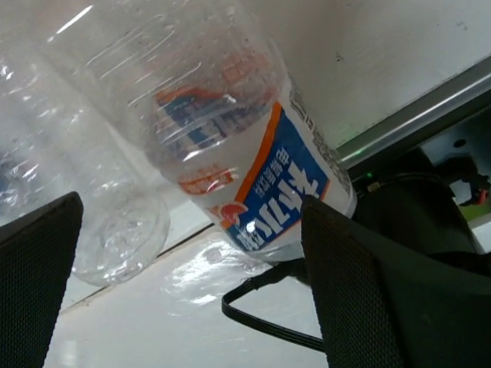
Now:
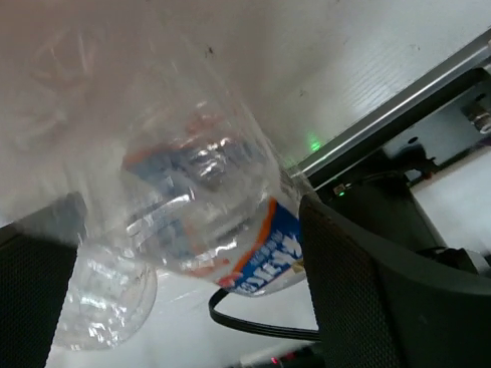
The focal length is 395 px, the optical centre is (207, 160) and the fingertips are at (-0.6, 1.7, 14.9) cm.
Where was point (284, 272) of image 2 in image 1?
[294, 224]
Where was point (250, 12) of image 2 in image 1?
out of view
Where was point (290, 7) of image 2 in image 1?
out of view
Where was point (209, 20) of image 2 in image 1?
out of view
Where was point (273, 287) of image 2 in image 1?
[285, 248]
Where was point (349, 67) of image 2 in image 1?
[389, 38]
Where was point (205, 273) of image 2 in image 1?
[204, 188]
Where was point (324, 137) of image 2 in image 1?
[362, 123]
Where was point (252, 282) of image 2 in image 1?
[258, 228]
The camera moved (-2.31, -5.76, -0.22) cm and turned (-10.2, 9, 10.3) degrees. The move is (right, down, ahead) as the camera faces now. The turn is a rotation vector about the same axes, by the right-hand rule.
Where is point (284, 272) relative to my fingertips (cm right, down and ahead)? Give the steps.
Match in image 1: (294, 224)
Lens distortion: small
Without the rotation = (294, 224) rotated by (10.2, -9, -10.3) degrees = (234, 142)
Disparity in y = 142 − 272 = -130 px
Pixels from centre = 142 − 160 = -18 px
Depth = (focal length × move down − pixels from centre × move ahead) ÷ disparity = (395 × (-5.76) − (-18) × (-0.22)) ÷ (-130) = (-2275.2 − 3.96) ÷ (-130) = -2279.16 ÷ (-130) = 17.5 cm
Right of the camera = (x − centre x) × depth ÷ focal length = (284 − 207) × 17.5 ÷ 395 = 3.4 cm
Down from the camera = (y − centre y) × depth ÷ focal length = (272 − 160) × 17.5 ÷ 395 = 5.0 cm
Offset = (right, down, depth) − fingertips = (3.4, 5.0, 17.5) − (-0.6, 1.7, 14.9) = (4.0, 3.3, 2.6) cm
Between the fingers? no
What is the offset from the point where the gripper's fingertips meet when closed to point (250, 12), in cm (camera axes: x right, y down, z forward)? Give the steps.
Match in image 1: out of view, so can't triangulate
Depth by eye ≈ 14.1 cm
Right of the camera = (x − centre x) × depth ÷ focal length = (250 − 207) × 14.1 ÷ 395 = 1.5 cm
Down from the camera = (y − centre y) × depth ÷ focal length = (12 − 160) × 14.1 ÷ 395 = -5.3 cm
Offset = (right, down, depth) − fingertips = (1.5, -5.3, 14.1) − (-0.6, 1.7, 14.9) = (2.1, -7.0, -0.8) cm
Between the fingers? no
